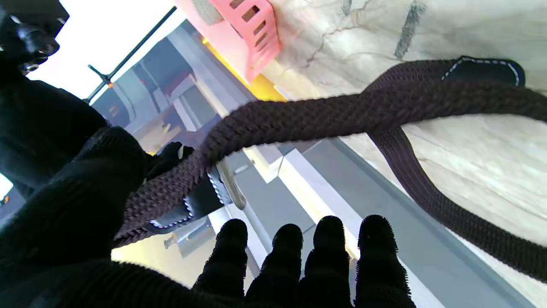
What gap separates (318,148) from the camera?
51.6 cm

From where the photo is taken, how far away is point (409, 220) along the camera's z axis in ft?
1.276

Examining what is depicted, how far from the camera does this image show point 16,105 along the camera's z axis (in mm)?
148

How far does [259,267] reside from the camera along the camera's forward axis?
0.427 m

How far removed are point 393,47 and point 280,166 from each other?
14.44 inches

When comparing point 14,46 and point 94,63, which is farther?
point 94,63

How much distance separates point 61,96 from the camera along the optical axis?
17.9 centimetres

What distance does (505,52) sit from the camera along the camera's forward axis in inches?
4.44

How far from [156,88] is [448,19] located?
0.946m

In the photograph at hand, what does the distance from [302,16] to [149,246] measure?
1.797 feet

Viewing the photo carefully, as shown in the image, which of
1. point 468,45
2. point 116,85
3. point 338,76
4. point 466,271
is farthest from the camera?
point 116,85

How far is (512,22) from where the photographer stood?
3.98 inches

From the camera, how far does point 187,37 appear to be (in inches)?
36.32

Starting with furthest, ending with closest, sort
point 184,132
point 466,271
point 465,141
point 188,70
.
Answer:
point 188,70 → point 184,132 → point 466,271 → point 465,141

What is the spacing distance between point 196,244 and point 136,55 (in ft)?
2.828

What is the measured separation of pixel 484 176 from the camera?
196 mm

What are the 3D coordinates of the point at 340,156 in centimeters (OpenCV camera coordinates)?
(15.2, -1.1, 48.8)

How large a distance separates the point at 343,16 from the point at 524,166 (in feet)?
0.559

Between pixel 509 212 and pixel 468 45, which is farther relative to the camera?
pixel 509 212

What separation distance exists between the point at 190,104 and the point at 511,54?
2.495 feet

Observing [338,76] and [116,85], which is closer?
[338,76]

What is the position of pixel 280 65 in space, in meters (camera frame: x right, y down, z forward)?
(0.027, -0.193, 0.468)

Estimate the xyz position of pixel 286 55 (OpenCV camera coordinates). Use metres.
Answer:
(0.032, -0.179, 0.393)
